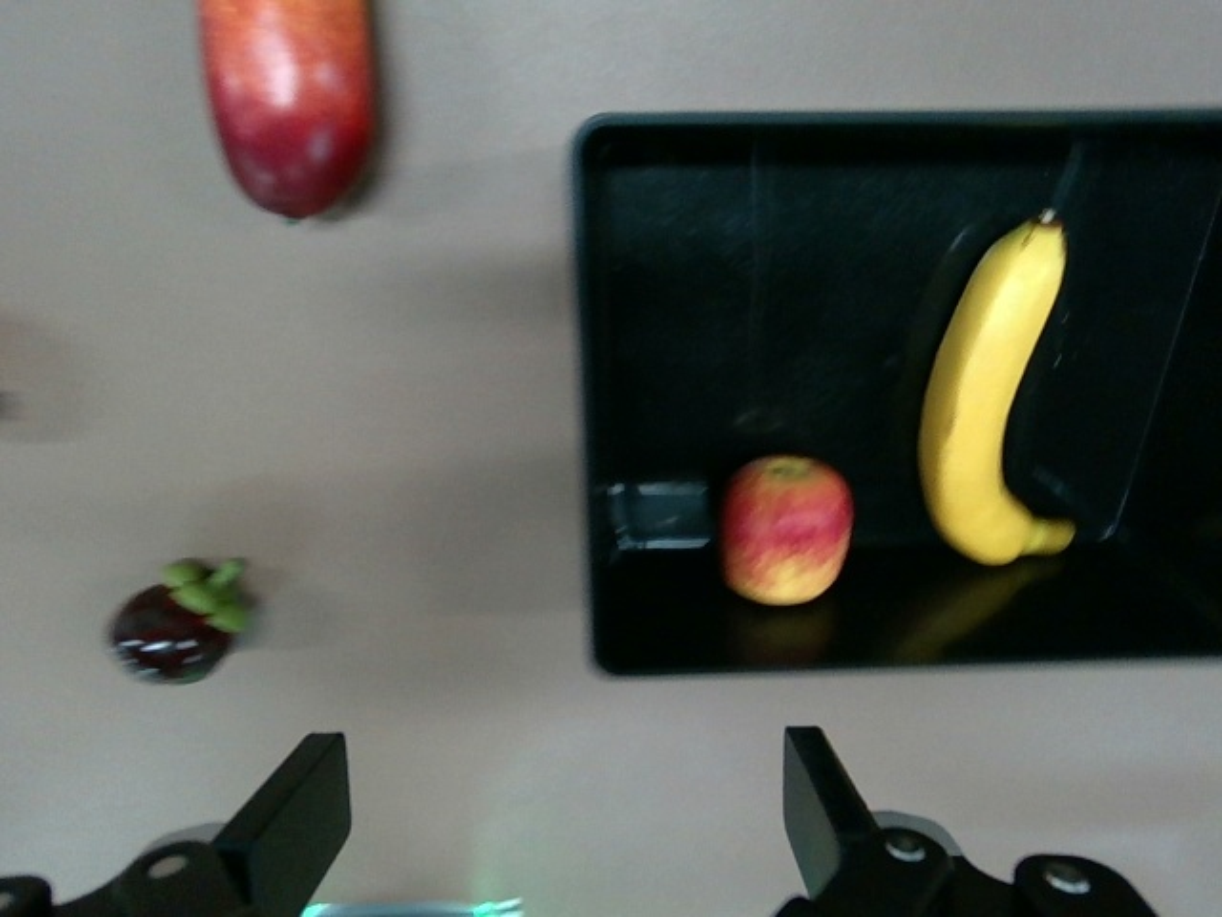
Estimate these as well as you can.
[request] To place a cup beside the apple seen at (787, 507) on the side away from the banana seen at (982, 520), should it go right or left of the apple seen at (787, 507) in the image? Return JSON.
[reply] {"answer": "left"}
[request] If the apple seen at (787, 507) tows the banana seen at (982, 520) behind it, which way is the pair heading in the image, left or right? Return JSON.
[reply] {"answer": "left"}
